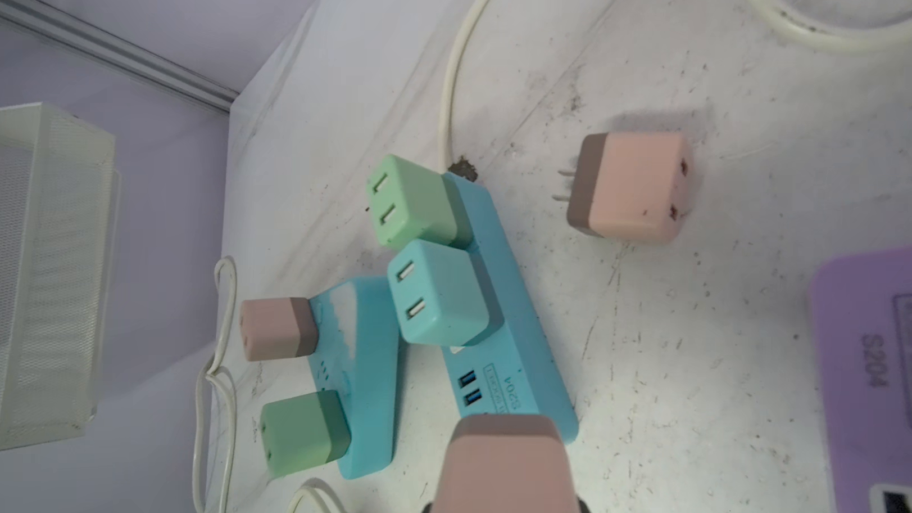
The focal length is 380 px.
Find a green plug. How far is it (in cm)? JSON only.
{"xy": [303, 423], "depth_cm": 24.5}
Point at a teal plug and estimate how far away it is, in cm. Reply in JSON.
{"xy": [442, 313], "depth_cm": 15.8}
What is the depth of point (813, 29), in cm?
14.0
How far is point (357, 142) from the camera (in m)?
0.358
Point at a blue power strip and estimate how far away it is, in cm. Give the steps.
Location: (356, 355)
Opposite edges: (350, 479), (356, 278)
Span in the image = √((356 - 350)² + (479 - 278)²) = 201 px
Real span ≈ 13.0 cm
Distance = focal length × real span / span in the image = 380 × 13.0 / 201 = 24.6 cm
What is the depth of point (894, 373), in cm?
10.5
